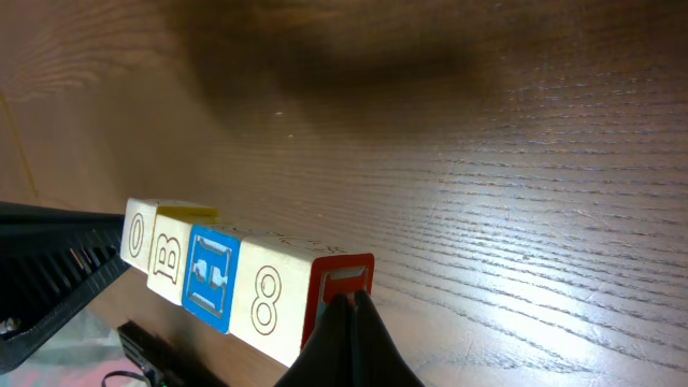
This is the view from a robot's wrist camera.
- In this picture, how far from the camera is the spot at (430, 205)?
[A] 641 millimetres [B] 189 millimetres [C] 349 millimetres
- [B]
- Report the depth value at the spot at (306, 173).
[A] 239 millimetres [B] 496 millimetres
- [A]
- Is the spot at (542, 315) nearer the camera than the spot at (224, 176) is?
[A] Yes [B] No
- [A]
- Is the spot at (231, 46) farther from the camera than the spot at (479, 127)?
[A] No [B] Yes
- [B]
